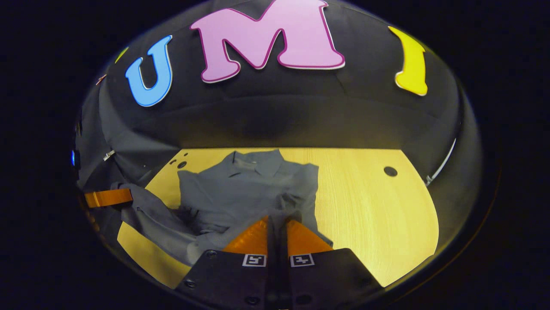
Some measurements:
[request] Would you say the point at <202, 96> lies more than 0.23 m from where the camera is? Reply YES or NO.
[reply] YES.
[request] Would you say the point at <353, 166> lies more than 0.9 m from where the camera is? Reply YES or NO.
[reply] NO.
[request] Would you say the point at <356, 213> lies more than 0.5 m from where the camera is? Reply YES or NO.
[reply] NO.
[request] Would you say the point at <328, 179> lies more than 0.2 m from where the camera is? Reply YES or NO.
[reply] YES.
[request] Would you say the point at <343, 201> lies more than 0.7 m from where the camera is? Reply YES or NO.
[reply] NO.
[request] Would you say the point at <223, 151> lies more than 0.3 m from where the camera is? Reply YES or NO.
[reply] YES.
